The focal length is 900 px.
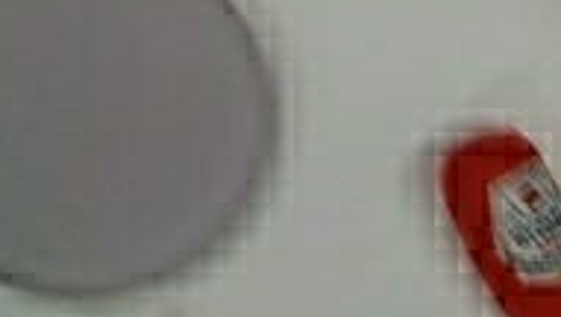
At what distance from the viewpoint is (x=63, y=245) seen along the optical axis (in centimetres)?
59.4

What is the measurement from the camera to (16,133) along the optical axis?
0.585m

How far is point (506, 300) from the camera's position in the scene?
555mm

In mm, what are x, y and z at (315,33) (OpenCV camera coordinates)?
(23, -81, 602)

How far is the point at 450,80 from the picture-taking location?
0.590 metres

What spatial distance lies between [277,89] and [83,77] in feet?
0.389

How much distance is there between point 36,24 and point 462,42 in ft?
0.866

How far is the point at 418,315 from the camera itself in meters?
0.583

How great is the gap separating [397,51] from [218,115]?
4.87 inches

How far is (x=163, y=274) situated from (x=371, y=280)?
0.134 metres

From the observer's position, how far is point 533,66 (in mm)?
586

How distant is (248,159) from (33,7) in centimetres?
15.5

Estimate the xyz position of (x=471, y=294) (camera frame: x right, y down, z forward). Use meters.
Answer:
(0.124, 0.089, 0.579)

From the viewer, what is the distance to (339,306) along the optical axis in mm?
587

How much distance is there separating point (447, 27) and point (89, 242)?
0.268m

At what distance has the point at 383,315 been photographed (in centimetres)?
58.4

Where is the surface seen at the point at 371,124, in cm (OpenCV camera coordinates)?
(5.9, -2.2, 59.4)

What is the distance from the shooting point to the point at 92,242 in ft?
1.950
